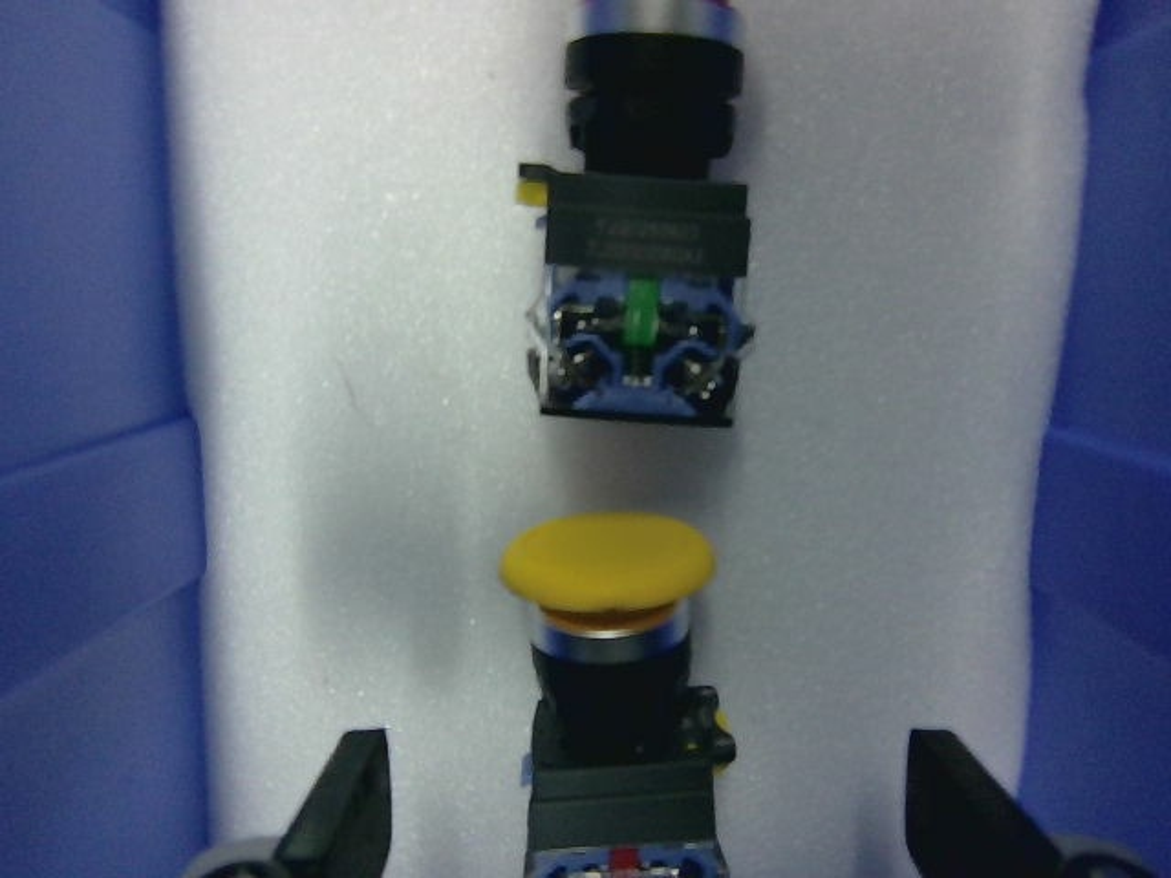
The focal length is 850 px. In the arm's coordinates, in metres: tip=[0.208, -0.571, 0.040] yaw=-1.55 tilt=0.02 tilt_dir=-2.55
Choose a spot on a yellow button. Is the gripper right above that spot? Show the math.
Yellow button: at (604, 562)
Spot straight below the gripper: (656, 746)
Offset right in the picture ≈ -0.009 m
Offset up in the picture ≈ 0.037 m
Picture right, in the arm's axes = (cos(yaw), sin(yaw)) = (cos(-1.55), sin(-1.55)) = (0.021, -1.000)
Picture up, in the arm's axes = (-sin(yaw), cos(yaw)) = (1.000, 0.021)
Move = offset right × picture right + offset up × picture up = -0.009 × (0.021, -1.000) + 0.037 × (1.000, 0.021) = (0.037, 0.010) m
Target = tip + move = (0.208, -0.571) + (0.037, 0.010) = (0.245, -0.561) m
Length of the move = √(0.037² + 0.010²) = 0.038 m
Lined up (within 0.02 m)? 0.038 ≥ 0.02, so no
